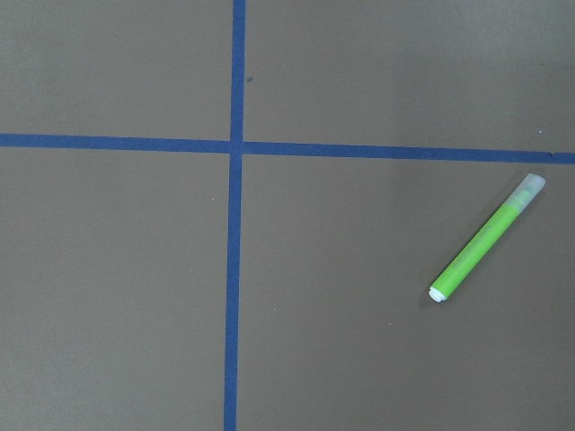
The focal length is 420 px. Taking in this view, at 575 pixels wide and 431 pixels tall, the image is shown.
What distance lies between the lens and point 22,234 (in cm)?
32.4

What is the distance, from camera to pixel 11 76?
32.3 cm

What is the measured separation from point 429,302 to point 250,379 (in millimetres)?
161

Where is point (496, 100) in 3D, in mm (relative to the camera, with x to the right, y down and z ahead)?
(177, -99, 352)

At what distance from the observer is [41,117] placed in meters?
0.324

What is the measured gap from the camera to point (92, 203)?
1.075 feet

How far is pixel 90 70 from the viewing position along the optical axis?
0.327m

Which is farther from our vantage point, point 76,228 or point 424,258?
point 424,258

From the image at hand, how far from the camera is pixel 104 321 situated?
32.9 cm

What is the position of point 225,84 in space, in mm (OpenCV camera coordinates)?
(-49, -106, 335)

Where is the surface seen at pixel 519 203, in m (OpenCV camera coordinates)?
(0.191, -0.011, 0.342)

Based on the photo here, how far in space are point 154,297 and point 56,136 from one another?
148 mm

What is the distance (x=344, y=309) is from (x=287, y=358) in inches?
2.41

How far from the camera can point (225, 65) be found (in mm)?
335

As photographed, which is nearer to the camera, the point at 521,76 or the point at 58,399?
the point at 58,399

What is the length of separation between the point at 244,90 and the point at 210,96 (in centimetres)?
2.8

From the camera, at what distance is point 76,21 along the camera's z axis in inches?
12.83

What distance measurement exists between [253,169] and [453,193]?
168 millimetres

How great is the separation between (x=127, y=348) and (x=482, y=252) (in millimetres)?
296

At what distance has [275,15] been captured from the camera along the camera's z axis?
0.338 m

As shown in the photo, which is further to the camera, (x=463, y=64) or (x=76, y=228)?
(x=463, y=64)
